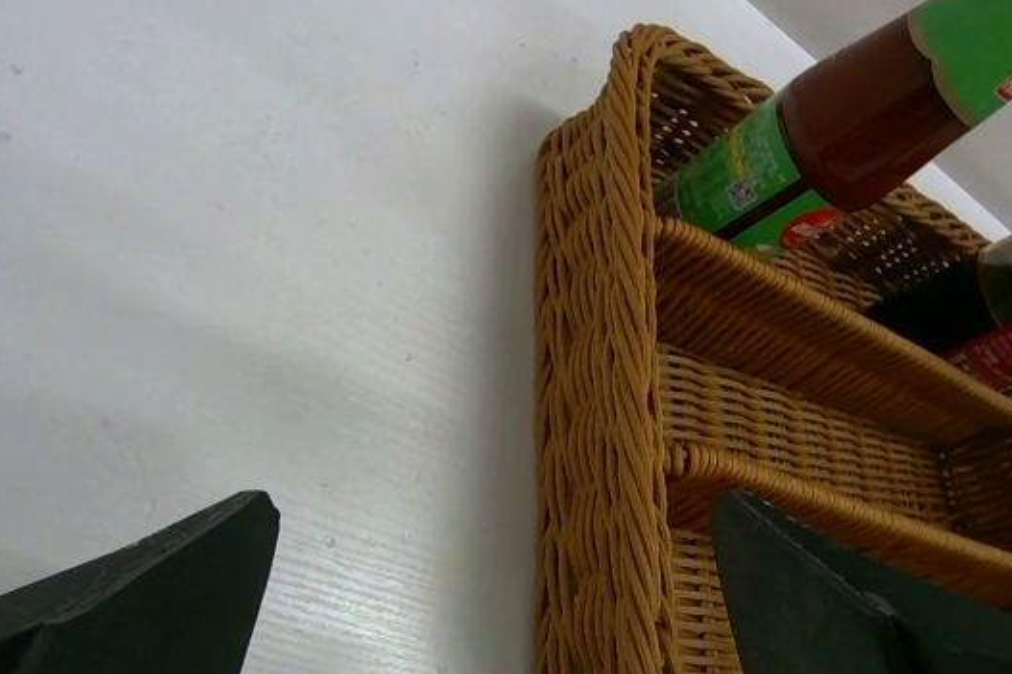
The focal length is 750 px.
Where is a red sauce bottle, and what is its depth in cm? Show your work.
Location: (870, 112)
Edges: (865, 37), (946, 145)
Size in the image = √((946 - 865)² + (145 - 37)²) = 135 px
True size ≈ 4.3 cm
Distance from the camera = focal length × true size / size in the image = 750 × 4.3 / 135 = 23.9 cm
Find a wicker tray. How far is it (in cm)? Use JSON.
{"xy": [705, 367], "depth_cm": 32.4}
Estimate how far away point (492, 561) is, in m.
0.246
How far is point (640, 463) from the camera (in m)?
0.213
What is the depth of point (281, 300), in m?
0.237
